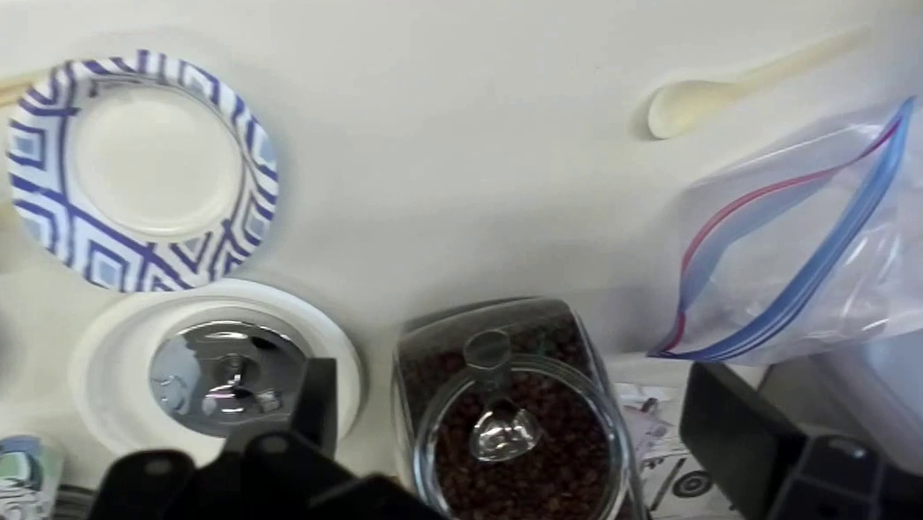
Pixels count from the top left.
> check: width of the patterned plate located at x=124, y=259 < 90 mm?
No
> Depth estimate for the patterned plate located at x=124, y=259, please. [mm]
419
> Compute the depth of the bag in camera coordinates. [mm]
398
